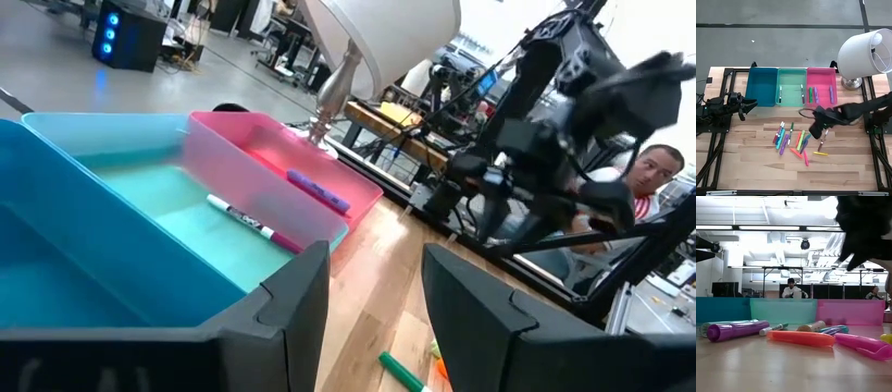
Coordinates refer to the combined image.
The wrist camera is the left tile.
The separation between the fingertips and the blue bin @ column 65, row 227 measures 27 cm.
